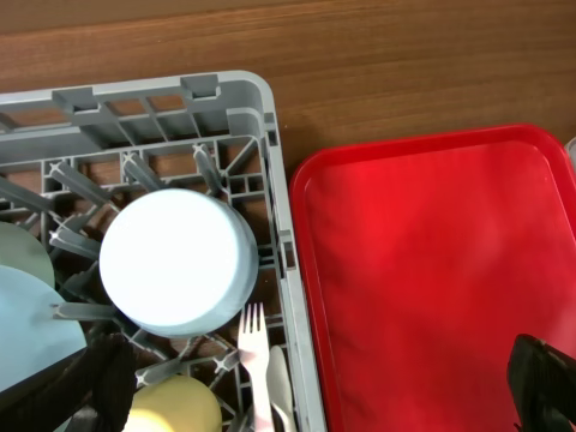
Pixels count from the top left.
[request] Where along the depth axis is the surface at (71, 220), counting from the camera?
[reply] 356 millimeters
[request] At what distance from the camera does the surface at (390, 53) appear?
[reply] 433 millimeters
[request] The surface at (366, 174) and the surface at (390, 53): distance?
[reply] 152 millimeters
